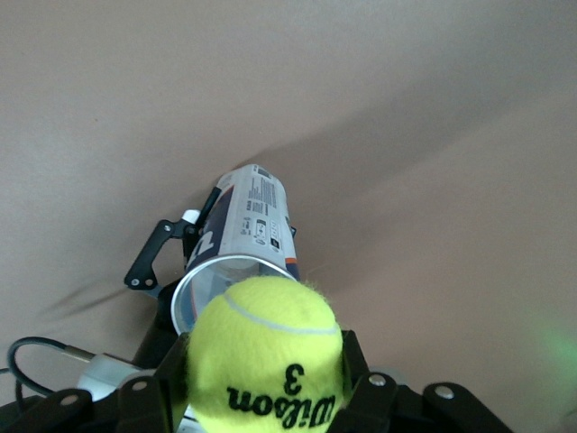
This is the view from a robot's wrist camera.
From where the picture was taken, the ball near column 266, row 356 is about 11.6cm away.
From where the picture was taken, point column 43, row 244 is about 38.5cm away.
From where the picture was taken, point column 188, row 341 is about 13.9cm away.
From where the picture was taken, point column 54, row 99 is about 33.1cm away.
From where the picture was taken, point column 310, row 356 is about 12.0cm away.
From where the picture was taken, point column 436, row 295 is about 46.0cm away.
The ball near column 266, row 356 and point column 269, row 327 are 1.0cm apart.
